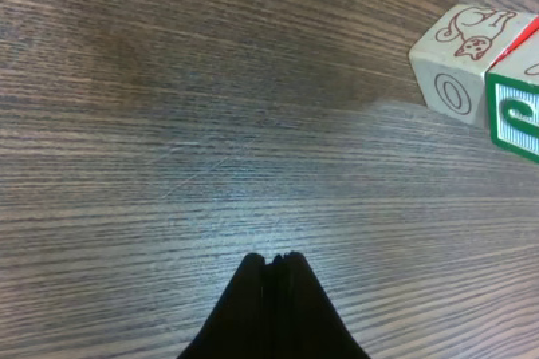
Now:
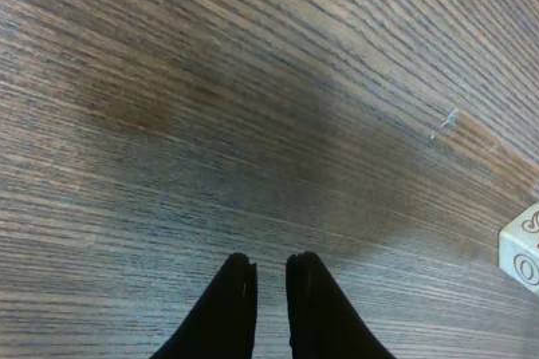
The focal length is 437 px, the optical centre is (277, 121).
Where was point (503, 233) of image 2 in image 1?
[413, 54]
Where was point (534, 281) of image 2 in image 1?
[465, 108]
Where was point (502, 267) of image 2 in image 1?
[430, 104]
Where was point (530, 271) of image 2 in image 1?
[456, 94]
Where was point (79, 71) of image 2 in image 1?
out of view
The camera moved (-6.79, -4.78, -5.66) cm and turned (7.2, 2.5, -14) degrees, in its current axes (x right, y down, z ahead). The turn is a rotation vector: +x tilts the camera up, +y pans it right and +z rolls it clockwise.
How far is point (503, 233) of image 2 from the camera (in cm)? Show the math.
Match in image 1: (413, 54)
Lens distortion: small
With the camera's turn undone = (413, 54) rotated by (-7.2, -2.5, 14) degrees = (397, 141)
Shift in x = 397 - 503 = -106 px
Pixels from centre = 397 - 277 = 120 px
Depth = (focal length * move right - pixels from centre * move ahead) / shift = (437 * (-6.79) - 120 * (-5.66)) / (-106) = (-2967.23 - (-679.2)) / (-106) = -2288.03 / (-106) = 21.6 cm
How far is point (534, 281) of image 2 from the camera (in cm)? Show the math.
Match in image 1: (465, 108)
Lens distortion: small
With the camera's turn undone = (465, 108) rotated by (-7.2, -2.5, 14) degrees = (436, 206)
Shift in x = 436 - 534 = -98 px
Pixels from centre = 436 - 277 = 159 px
Depth = (focal length * move right - pixels from centre * move ahead) / shift = (437 * (-6.79) - 159 * (-5.66)) / (-98) = (-2967.23 - (-899.94)) / (-98) = -2067.29 / (-98) = 21.1 cm
